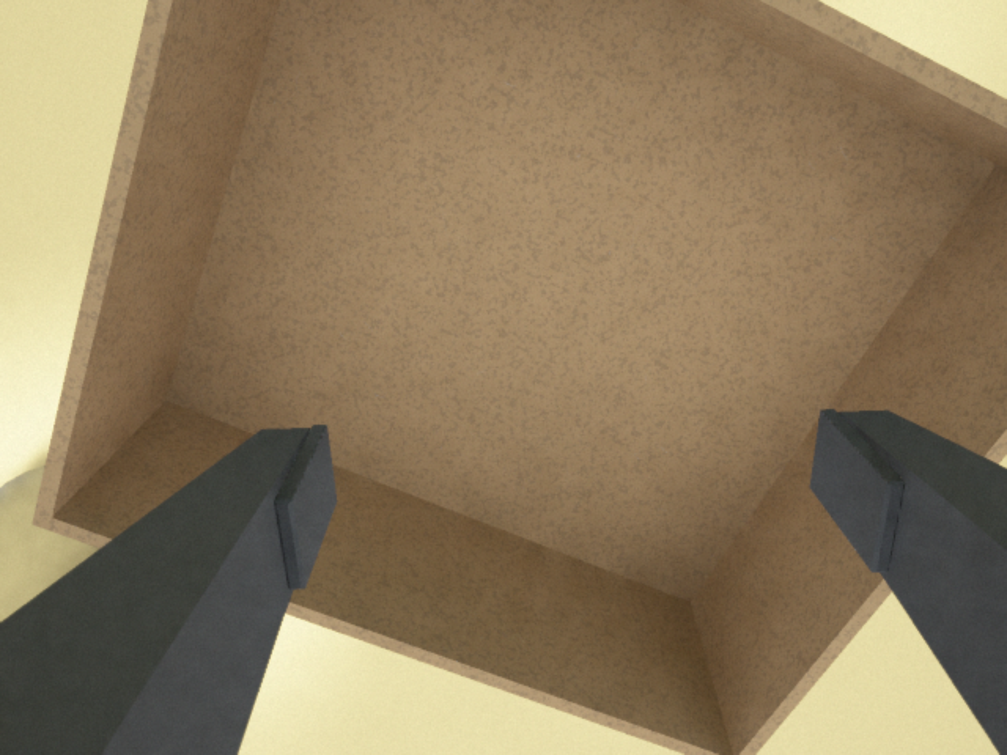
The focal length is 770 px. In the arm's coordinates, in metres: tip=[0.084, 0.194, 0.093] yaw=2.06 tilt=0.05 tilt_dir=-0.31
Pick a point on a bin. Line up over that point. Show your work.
Bin: pixel (545, 323)
Going straight down, the gripper lands at: (558, 311)
Offset right in the picture ≈ -0.004 m
Offset up in the picture ≈ -0.003 m
Picture right, in the arm's axes = (cos(yaw), sin(yaw)) = (cos(2.06), sin(2.06)) = (-0.470, 0.883)
Picture up, in the arm's axes = (-sin(yaw), cos(yaw)) = (-0.883, -0.470)
Move = offset right × picture right + offset up × picture up = -0.004 × (-0.470, 0.883) + (-0.003) × (-0.883, -0.470) = (0.005, -0.002) m
New position = tip + move = (0.084, 0.194) + (0.005, -0.002) = (0.089, 0.192) m
Length of the move = √(0.005² + (-0.002)²) = 0.005 m
Lined up before the move (within 0.02 m)? 0.005 < 0.02, so yes
